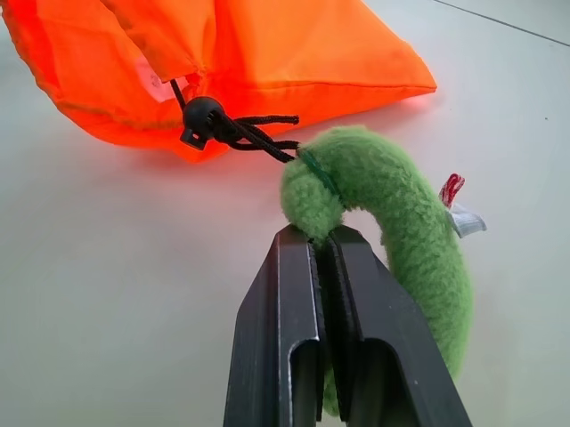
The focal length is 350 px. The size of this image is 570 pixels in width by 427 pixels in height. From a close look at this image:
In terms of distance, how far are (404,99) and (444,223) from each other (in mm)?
144

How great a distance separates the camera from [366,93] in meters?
0.190

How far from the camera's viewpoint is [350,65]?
0.609 feet

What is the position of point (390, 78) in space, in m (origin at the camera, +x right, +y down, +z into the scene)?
(0.060, -0.074, 0.194)

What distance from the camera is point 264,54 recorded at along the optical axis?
162mm

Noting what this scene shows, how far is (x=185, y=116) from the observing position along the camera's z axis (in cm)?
13.2

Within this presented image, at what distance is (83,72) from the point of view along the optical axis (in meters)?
0.161

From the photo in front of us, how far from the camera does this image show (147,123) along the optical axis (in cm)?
16.4

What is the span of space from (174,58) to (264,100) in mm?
43

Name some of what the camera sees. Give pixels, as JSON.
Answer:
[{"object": "black cord", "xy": [255, 133]}, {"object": "lime-green ring", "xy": [392, 208]}]

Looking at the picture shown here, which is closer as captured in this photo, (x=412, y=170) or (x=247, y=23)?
(x=412, y=170)

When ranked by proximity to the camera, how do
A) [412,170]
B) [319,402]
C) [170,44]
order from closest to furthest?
1. [319,402]
2. [412,170]
3. [170,44]

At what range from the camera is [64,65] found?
0.524ft

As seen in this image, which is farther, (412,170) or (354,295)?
(412,170)

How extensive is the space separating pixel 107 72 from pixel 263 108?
0.073 meters

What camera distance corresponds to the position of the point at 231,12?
156 millimetres

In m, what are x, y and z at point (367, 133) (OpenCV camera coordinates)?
(0.022, -0.021, 0.092)

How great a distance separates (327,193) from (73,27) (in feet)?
0.469
